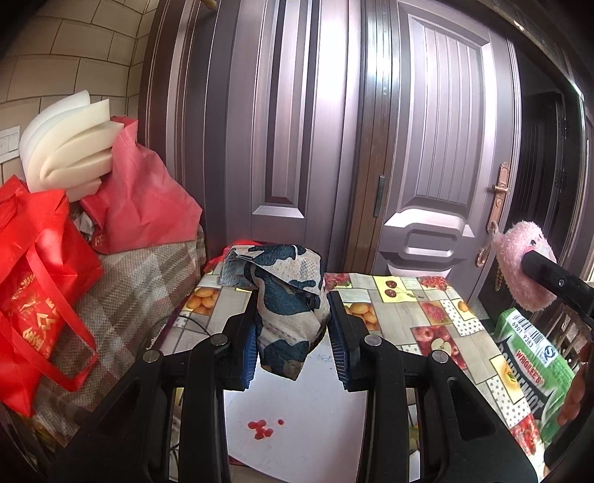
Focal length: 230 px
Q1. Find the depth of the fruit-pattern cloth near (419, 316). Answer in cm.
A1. Estimated at 54.9 cm.

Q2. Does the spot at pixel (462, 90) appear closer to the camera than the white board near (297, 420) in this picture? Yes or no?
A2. no

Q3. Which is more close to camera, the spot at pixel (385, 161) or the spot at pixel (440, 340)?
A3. I'd say the spot at pixel (440, 340).

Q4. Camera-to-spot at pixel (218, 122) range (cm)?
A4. Maybe 71.0 cm.

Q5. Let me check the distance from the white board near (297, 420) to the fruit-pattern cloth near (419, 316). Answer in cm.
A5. About 43.9 cm.

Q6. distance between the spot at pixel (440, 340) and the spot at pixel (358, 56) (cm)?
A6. About 93.2 cm, straight-line.

